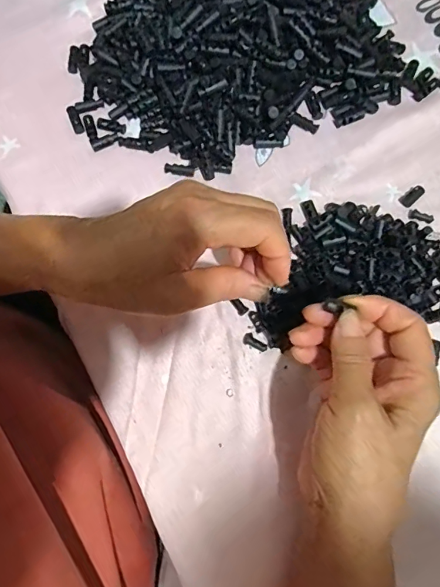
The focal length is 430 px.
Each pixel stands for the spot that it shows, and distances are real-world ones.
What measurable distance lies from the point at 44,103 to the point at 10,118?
0.033 metres

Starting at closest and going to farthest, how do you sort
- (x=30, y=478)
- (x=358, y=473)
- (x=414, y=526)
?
(x=358, y=473)
(x=30, y=478)
(x=414, y=526)

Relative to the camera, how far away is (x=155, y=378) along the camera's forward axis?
1.059 ft

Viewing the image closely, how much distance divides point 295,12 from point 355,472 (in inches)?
14.46

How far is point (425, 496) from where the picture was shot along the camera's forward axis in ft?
0.962

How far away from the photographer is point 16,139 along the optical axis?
0.377m

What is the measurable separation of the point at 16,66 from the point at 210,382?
33.5 centimetres

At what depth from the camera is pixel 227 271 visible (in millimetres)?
261

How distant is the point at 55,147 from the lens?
1.227ft

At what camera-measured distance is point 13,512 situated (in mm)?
225

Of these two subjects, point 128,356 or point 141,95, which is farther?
point 141,95

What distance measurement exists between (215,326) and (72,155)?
0.195 metres

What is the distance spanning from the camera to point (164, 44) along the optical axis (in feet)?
1.195

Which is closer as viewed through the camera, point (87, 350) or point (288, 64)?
point (87, 350)

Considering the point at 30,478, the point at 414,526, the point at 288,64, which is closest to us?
the point at 30,478

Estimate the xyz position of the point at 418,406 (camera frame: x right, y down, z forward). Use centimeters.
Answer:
(10.7, 6.1, 23.3)

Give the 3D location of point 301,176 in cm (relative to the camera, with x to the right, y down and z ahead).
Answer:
(6.8, -9.8, 36.2)

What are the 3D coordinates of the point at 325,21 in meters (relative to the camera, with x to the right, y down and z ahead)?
(0.091, -0.233, 0.372)

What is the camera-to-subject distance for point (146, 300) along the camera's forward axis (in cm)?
24.8

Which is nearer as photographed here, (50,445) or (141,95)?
(50,445)

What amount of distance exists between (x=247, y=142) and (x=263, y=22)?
100 mm

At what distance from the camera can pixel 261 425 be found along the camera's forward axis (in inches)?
12.26

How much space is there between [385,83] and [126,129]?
22.8 cm
